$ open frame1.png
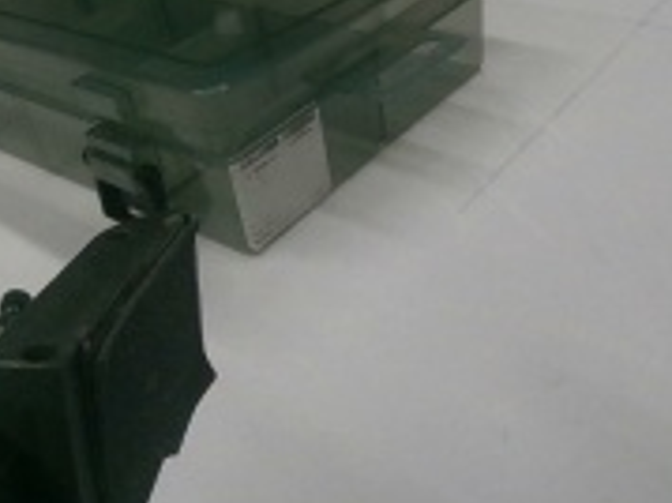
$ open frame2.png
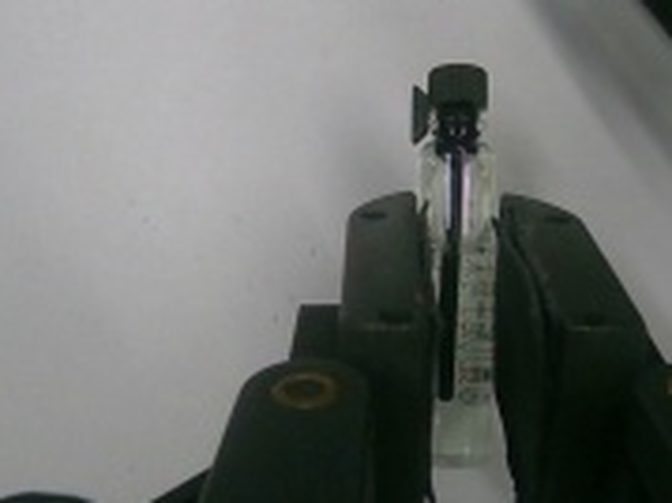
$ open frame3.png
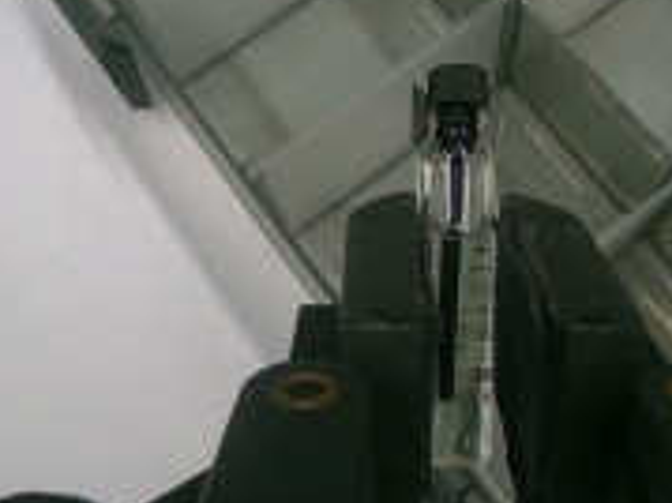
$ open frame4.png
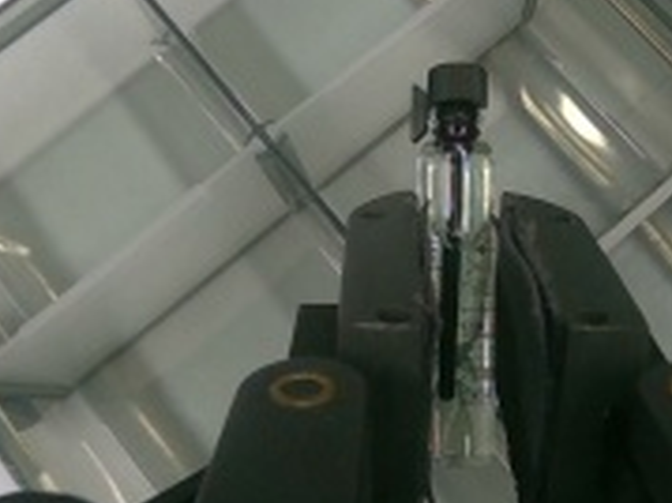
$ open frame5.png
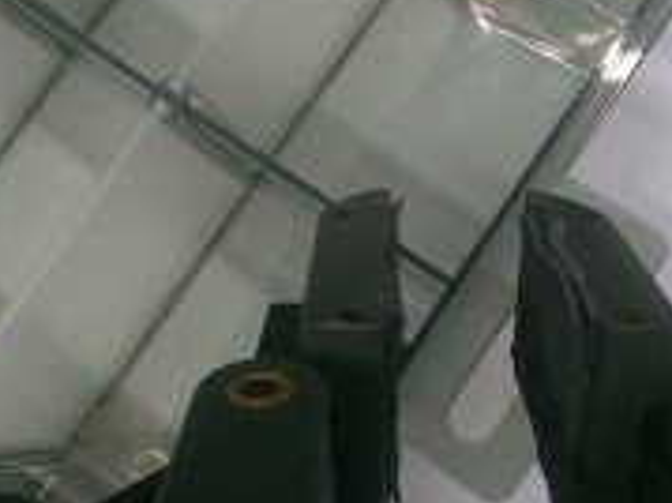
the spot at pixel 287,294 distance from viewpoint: 148 millimetres.
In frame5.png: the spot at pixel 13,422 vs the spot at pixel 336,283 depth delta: 48 millimetres.
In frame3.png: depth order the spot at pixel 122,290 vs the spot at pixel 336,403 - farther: The spot at pixel 122,290.
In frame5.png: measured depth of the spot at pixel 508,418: 137 millimetres.
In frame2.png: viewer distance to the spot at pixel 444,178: 96 millimetres.
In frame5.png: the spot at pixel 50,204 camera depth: 161 millimetres.
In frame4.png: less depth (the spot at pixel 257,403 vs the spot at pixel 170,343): The spot at pixel 257,403.
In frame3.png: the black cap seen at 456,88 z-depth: 97 millimetres.
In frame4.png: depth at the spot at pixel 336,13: 181 millimetres.
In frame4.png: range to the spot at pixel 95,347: 160 millimetres.
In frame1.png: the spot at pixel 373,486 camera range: 166 millimetres.
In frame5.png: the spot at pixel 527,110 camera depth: 144 millimetres.
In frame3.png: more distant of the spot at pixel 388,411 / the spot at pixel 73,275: The spot at pixel 73,275.
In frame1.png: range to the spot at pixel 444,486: 163 millimetres.
